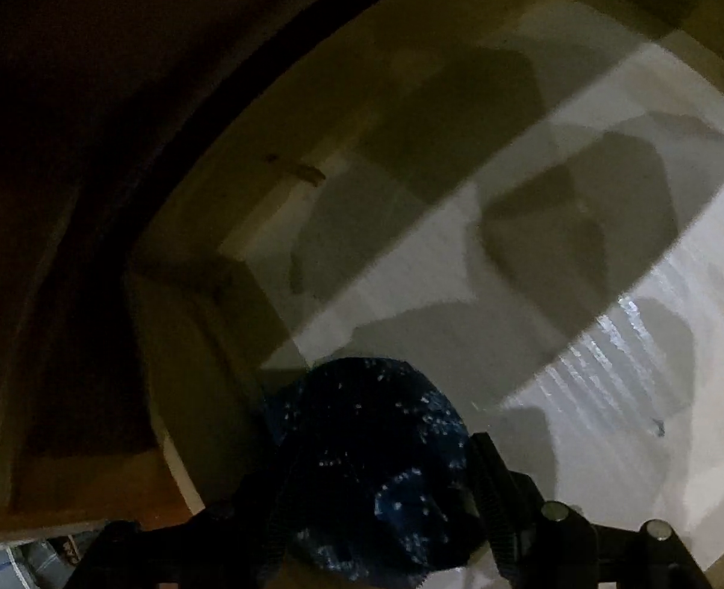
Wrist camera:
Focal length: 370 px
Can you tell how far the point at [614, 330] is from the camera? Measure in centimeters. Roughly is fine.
about 11 cm
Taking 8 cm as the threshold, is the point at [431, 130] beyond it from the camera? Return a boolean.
true
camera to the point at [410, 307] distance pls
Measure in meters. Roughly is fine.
about 0.15 m
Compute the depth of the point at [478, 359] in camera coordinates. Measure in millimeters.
about 134 mm
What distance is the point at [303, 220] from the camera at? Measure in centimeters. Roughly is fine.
about 18 cm
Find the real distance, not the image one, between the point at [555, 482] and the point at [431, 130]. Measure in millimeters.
about 163 mm
